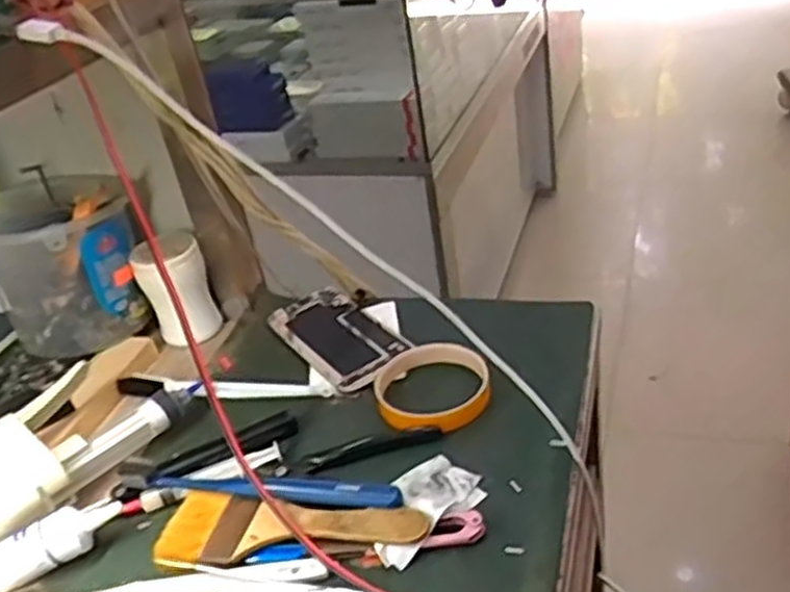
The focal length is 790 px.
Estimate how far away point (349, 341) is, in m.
0.646
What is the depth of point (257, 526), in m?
0.467
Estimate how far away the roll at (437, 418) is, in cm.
57.2
